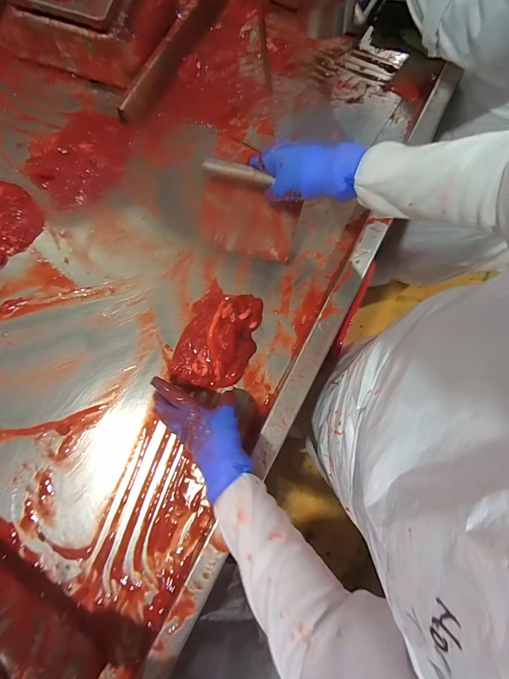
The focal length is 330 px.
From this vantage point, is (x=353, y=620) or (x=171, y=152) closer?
(x=353, y=620)

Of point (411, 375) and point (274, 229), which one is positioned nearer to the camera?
point (411, 375)

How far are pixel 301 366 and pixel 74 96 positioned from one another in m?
0.705

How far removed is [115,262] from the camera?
1.947 feet

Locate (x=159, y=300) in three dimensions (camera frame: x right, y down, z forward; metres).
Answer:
(-0.166, -0.067, 0.573)

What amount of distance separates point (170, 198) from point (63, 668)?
72.9 cm

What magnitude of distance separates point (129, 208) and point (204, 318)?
264mm

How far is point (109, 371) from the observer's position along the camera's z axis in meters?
0.549

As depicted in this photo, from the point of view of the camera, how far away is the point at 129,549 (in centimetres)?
49.8

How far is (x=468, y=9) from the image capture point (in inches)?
17.04

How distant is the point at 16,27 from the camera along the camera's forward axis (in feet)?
1.983

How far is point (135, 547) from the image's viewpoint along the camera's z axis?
0.497 meters

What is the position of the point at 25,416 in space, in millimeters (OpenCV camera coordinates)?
(-378, 128, 541)

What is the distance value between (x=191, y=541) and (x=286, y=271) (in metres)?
0.458

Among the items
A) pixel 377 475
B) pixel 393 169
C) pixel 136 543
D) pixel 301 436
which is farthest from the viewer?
pixel 301 436

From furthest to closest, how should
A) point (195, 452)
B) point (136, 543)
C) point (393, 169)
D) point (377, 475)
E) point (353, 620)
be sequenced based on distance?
point (136, 543) → point (195, 452) → point (393, 169) → point (353, 620) → point (377, 475)

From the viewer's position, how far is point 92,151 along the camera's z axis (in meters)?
0.618

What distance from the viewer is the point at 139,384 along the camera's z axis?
0.543m

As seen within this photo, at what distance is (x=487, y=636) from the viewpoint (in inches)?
4.06

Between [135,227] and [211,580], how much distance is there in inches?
22.99

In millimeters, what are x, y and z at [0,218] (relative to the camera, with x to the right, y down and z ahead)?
(-458, -219, 591)

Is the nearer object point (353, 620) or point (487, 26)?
point (353, 620)

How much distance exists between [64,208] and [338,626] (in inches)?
28.59
